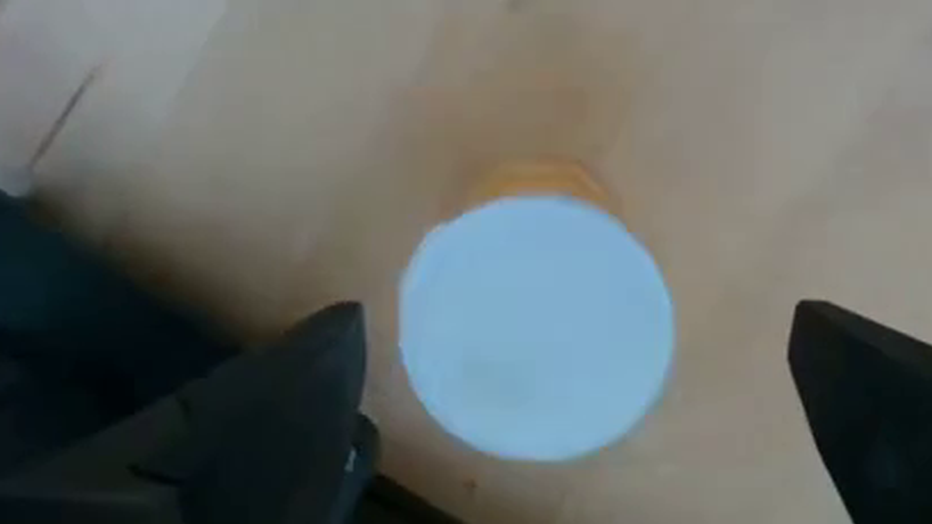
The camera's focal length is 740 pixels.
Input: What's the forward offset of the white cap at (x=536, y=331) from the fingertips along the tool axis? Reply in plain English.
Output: Approx. 7 mm.
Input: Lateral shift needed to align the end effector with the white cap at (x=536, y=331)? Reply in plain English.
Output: 5 mm left or so.
